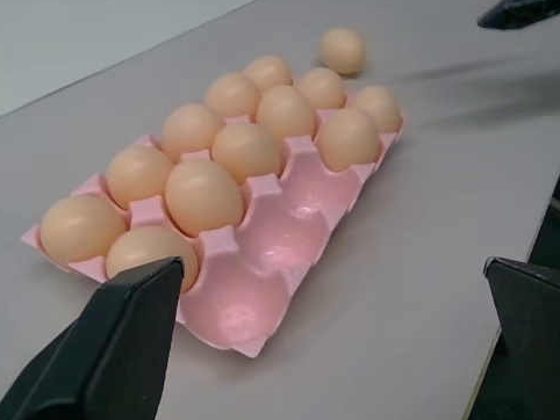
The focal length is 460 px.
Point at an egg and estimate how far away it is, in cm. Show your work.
Location: (78, 231)
Edge pixels: (41, 238), (119, 216)
Apparent span = sqrt((119 - 41)^2 + (238 - 216)^2) = 81 px
Actual span ≈ 3.7 cm
Distance from the camera = focal length * actual span / apparent span = 460 * 3.7 / 81 = 21.0 cm
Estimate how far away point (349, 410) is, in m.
0.20
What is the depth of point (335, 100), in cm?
31.7
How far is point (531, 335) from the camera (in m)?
0.09
